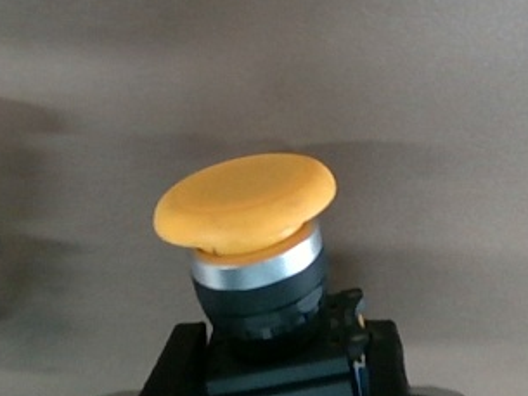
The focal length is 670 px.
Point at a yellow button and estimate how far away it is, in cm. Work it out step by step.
Position in the image: (244, 204)
Edges: (156, 227), (334, 183)
Size in the image = √((334 − 156)² + (227 − 183)²) = 183 px
True size ≈ 4.0 cm
Distance from the camera = focal length × true size / size in the image = 670 × 4.0 / 183 = 14.6 cm
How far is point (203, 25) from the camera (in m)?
0.17
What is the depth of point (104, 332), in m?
0.19
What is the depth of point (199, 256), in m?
0.14
